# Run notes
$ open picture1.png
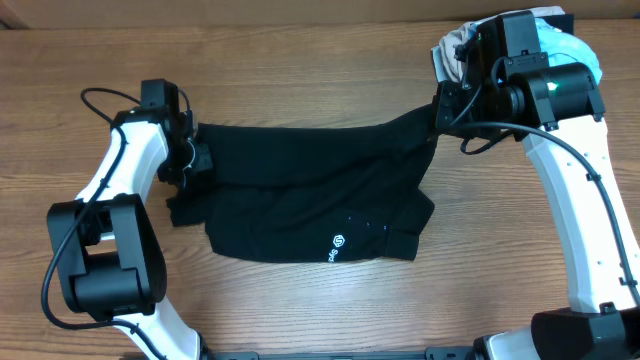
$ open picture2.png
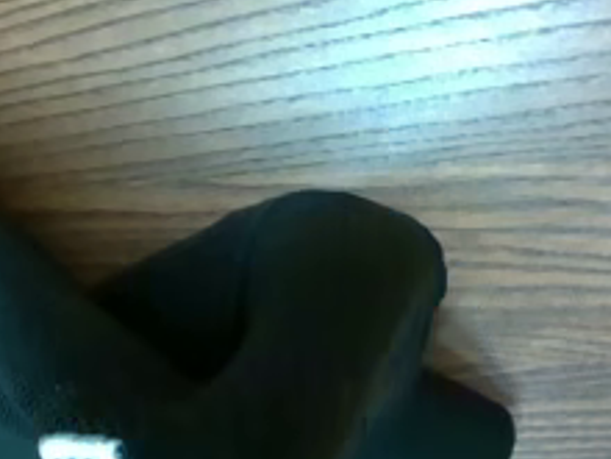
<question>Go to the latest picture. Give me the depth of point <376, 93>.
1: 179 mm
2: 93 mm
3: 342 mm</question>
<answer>3: 342 mm</answer>
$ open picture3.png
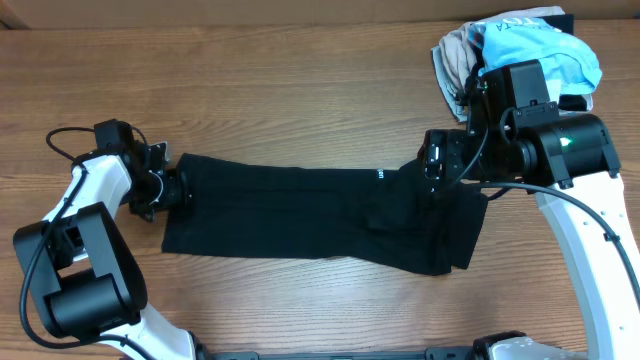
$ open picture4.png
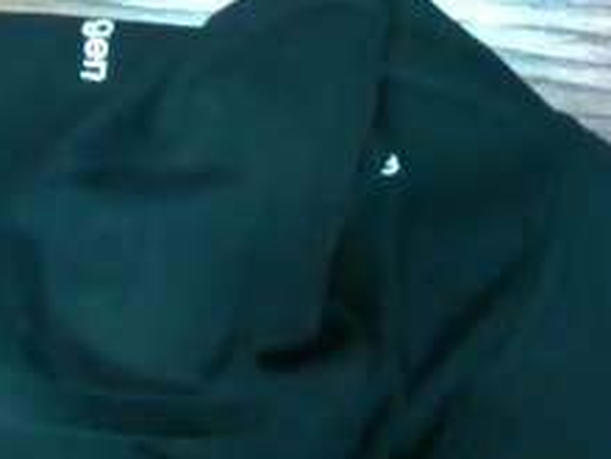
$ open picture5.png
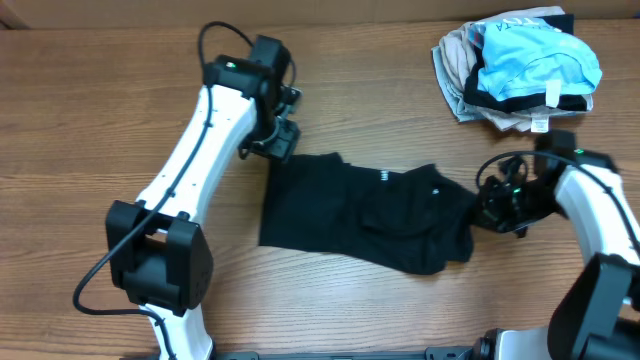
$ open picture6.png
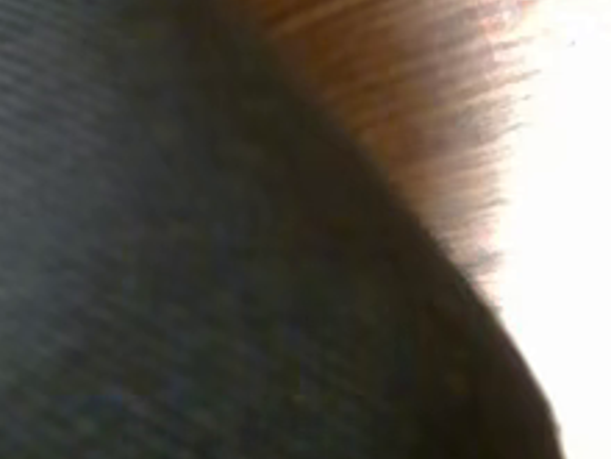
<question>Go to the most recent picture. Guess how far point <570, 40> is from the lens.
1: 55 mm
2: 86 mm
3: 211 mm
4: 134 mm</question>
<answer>4: 134 mm</answer>
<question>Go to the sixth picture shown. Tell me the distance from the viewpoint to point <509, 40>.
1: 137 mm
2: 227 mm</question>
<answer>1: 137 mm</answer>
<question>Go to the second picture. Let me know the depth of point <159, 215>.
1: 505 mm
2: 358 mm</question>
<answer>2: 358 mm</answer>
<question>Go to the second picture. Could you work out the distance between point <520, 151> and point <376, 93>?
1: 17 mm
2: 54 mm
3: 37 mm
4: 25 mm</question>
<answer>2: 54 mm</answer>
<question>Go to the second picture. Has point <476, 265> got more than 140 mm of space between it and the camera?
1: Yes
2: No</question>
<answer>1: Yes</answer>
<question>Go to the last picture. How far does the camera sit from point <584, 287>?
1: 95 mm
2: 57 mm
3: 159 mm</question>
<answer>3: 159 mm</answer>
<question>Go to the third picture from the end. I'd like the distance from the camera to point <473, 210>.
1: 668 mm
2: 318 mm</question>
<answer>2: 318 mm</answer>
